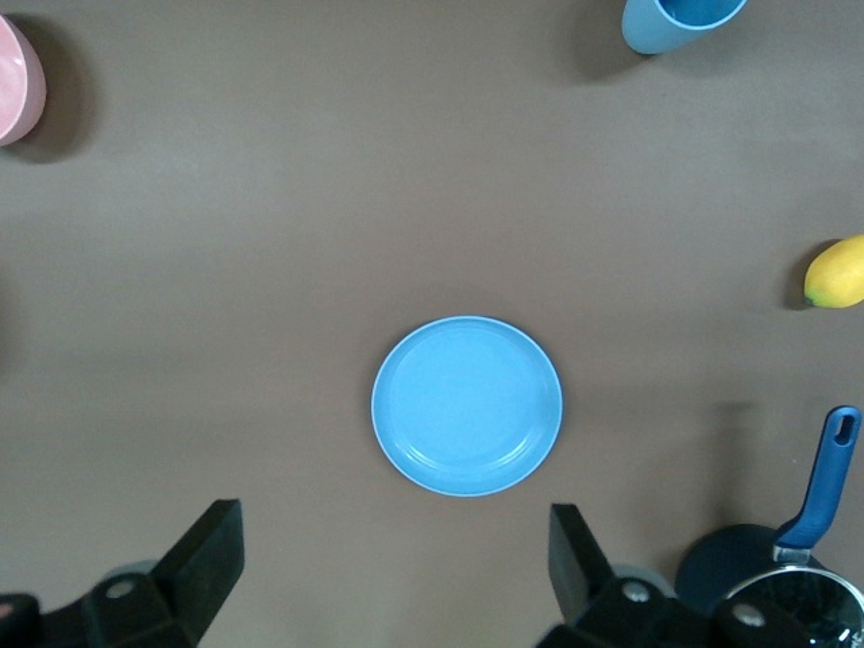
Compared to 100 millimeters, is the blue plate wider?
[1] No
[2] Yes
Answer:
[2] Yes
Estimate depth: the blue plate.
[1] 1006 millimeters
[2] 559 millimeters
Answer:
[2] 559 millimeters
